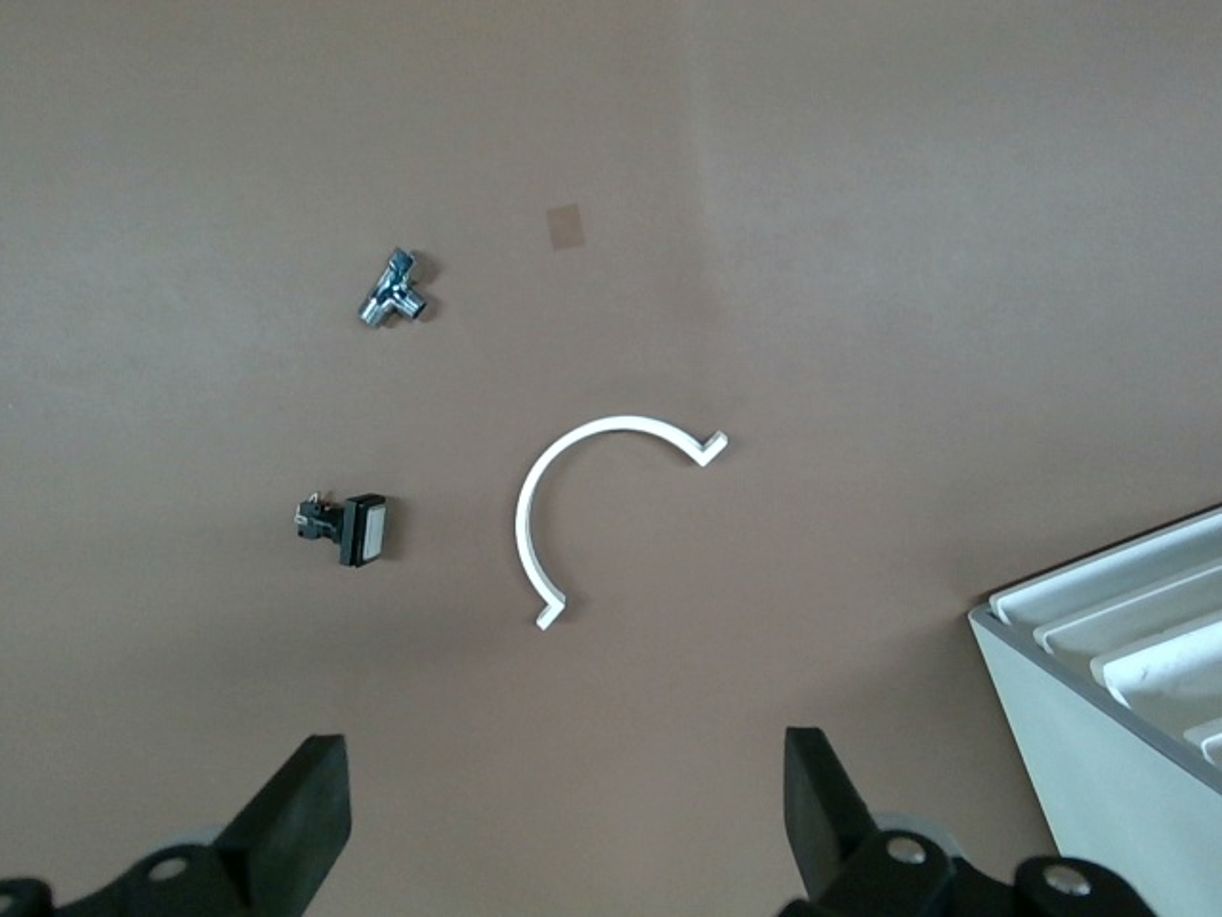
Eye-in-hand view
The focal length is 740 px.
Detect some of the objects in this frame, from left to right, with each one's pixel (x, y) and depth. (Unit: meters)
white curved plastic part: [701, 453]; 0.538 m
white tray box: [1106, 667]; 0.420 m

